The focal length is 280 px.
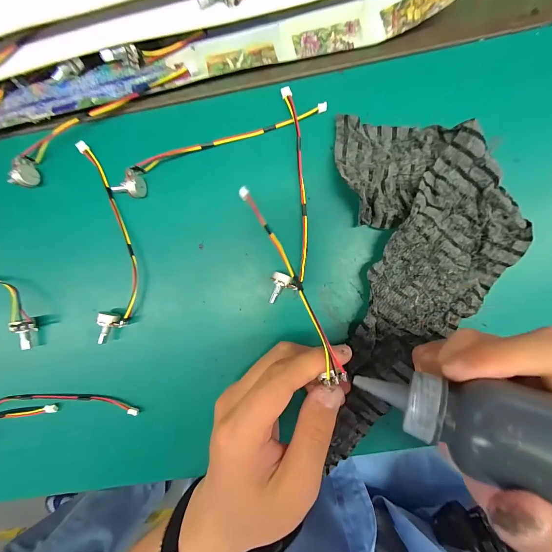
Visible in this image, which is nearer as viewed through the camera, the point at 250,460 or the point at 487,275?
the point at 250,460

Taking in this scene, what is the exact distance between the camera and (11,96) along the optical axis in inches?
8.64

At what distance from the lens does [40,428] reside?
0.860ft

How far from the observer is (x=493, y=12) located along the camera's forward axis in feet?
0.711

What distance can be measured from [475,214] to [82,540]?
103.3cm

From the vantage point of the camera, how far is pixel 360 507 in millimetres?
242

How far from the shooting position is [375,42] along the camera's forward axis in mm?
213

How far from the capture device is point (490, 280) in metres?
0.217

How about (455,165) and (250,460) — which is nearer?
(250,460)

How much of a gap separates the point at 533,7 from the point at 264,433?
35.2cm

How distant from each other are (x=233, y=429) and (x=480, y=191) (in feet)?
0.764

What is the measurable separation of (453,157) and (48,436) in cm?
42.9

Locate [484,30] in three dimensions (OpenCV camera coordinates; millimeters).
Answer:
(157, -186, 217)

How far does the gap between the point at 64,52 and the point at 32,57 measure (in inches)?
1.00

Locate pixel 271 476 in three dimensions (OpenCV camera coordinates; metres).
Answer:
(-0.002, 0.111, 0.156)

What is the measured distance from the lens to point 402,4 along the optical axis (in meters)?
0.209

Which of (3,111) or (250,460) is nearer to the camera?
(250,460)

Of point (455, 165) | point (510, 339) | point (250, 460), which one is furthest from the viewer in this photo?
point (455, 165)

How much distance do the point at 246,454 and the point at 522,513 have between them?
0.370 feet

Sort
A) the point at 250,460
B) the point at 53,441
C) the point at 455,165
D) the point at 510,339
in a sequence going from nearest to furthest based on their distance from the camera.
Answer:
the point at 510,339
the point at 250,460
the point at 455,165
the point at 53,441

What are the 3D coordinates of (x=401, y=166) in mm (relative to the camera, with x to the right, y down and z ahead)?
(96, -83, 217)

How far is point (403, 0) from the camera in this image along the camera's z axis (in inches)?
8.20

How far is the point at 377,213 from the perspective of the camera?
8.24 inches
